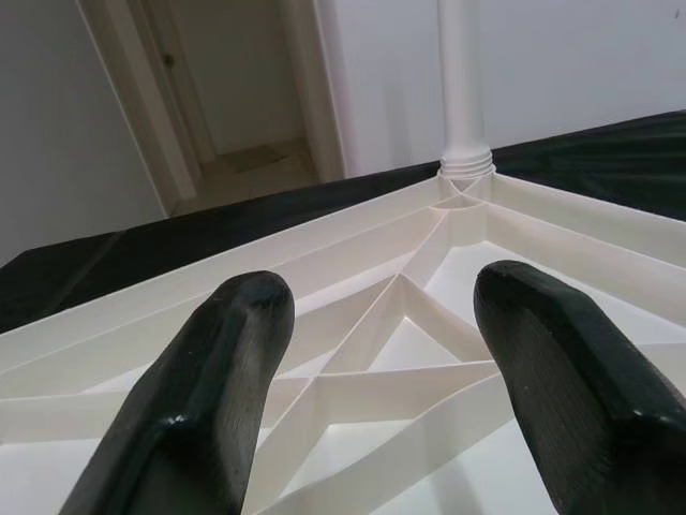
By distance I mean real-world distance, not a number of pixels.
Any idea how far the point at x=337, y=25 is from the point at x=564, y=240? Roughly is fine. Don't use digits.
Forty-six centimetres.
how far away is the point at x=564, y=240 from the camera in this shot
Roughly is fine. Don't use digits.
Thirty-three centimetres.
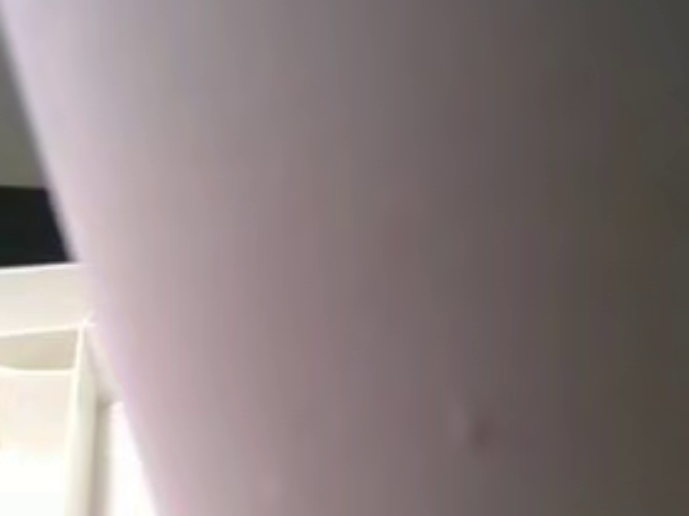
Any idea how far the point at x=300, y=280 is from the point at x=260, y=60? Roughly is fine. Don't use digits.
One centimetre.
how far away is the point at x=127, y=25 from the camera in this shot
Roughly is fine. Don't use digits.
Five centimetres.
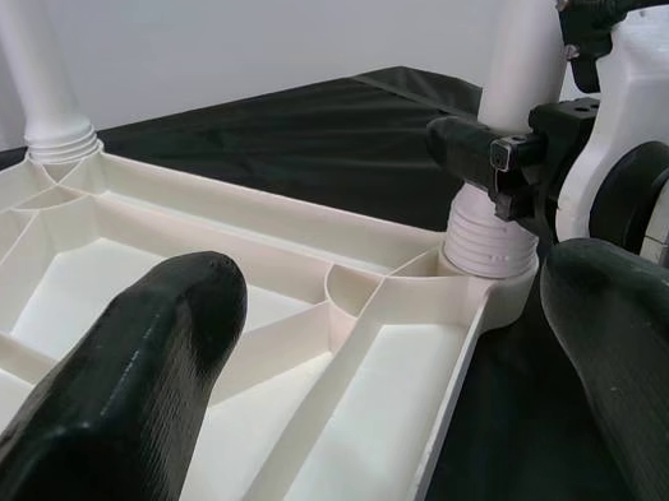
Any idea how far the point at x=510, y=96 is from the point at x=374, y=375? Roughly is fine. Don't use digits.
Fifteen centimetres.
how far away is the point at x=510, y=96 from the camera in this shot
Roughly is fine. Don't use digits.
Twenty-five centimetres.
